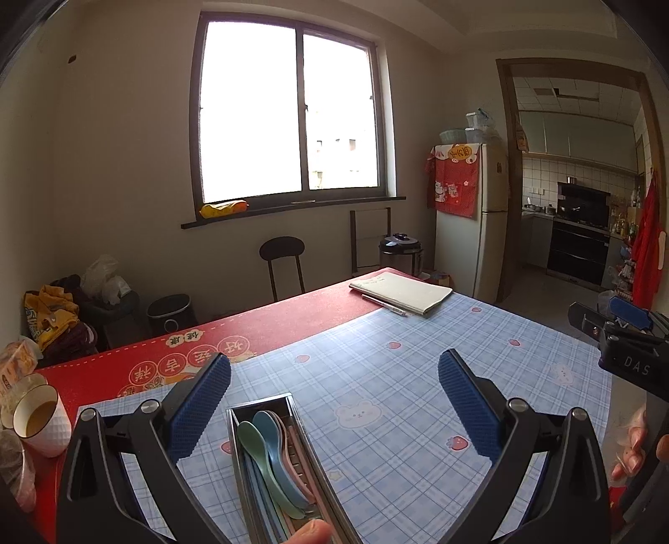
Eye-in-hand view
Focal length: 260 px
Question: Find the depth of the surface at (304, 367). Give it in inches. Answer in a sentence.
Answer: The distance between the lens and the surface at (304, 367) is 17.6in.

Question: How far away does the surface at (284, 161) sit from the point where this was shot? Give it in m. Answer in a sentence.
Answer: The surface at (284, 161) appears at a camera distance of 1.466m.

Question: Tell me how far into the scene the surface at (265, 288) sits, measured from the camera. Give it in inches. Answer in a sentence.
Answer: The surface at (265, 288) sits 56.6in from the camera.

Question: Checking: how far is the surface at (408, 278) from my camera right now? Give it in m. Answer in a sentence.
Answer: From the viewpoint of this photo, the surface at (408, 278) is 0.815m away.

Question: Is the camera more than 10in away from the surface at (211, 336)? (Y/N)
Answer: Y

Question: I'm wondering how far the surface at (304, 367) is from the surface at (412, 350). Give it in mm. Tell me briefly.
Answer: Straight-line distance, the surface at (412, 350) to the surface at (304, 367): 209mm.

